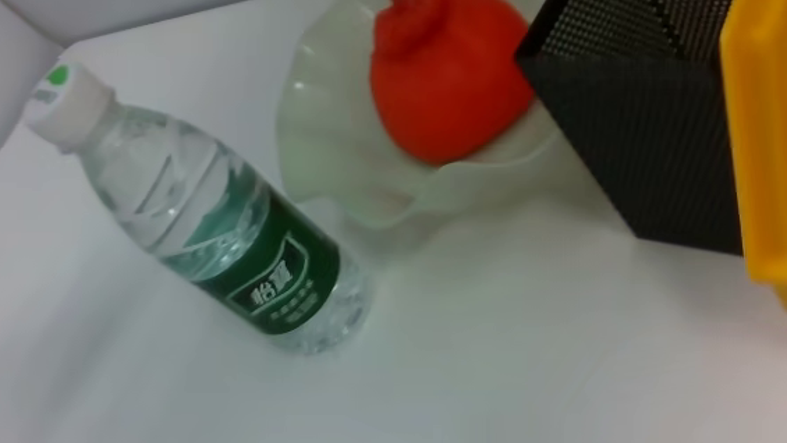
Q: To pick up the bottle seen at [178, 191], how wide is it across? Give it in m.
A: My estimate is 0.06 m.
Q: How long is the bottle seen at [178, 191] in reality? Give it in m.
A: Approximately 0.18 m.
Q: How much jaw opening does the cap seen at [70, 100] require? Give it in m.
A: 0.03 m or so.
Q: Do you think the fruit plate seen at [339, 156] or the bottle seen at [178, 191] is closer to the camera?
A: The closer one is the bottle.
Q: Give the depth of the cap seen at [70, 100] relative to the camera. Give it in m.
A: Close to 0.32 m.
